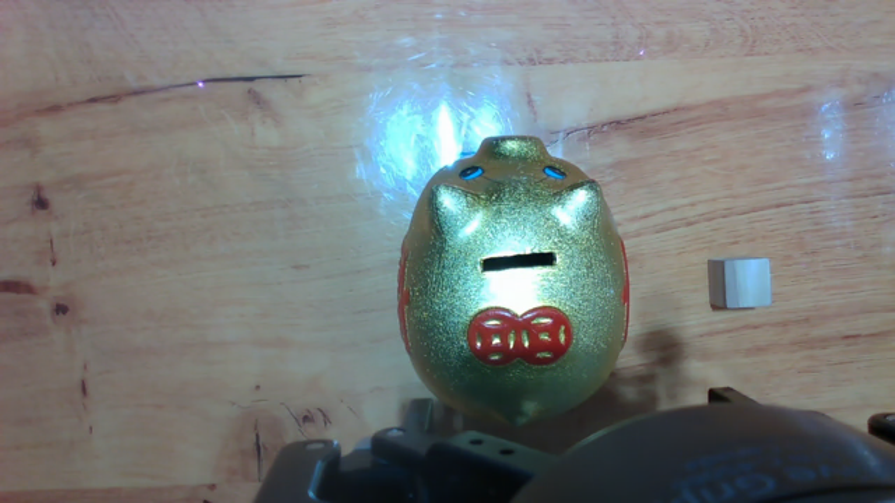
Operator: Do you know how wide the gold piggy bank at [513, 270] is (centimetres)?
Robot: About 12.1 centimetres
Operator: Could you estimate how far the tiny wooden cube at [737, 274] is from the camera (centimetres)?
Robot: About 39.5 centimetres
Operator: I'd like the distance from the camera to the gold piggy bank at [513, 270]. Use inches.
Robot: About 12.1 inches
